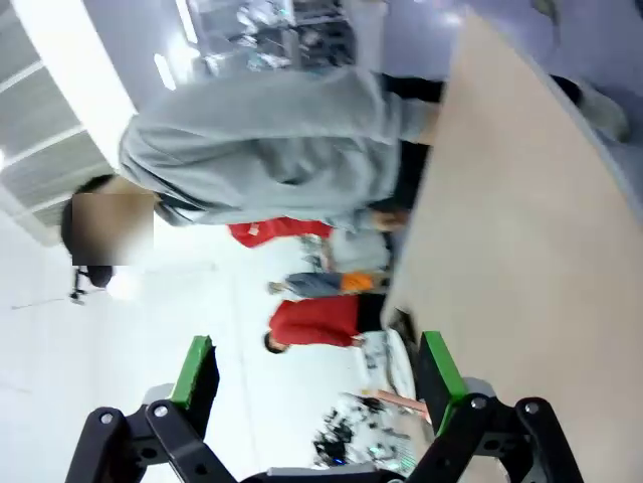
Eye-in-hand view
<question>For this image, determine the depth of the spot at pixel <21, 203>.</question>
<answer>3.33 meters</answer>
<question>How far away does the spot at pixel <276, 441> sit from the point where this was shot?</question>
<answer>4.15 meters</answer>
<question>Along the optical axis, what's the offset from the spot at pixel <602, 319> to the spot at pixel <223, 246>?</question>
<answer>5.20 meters</answer>
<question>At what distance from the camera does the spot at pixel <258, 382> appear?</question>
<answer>4.50 meters</answer>
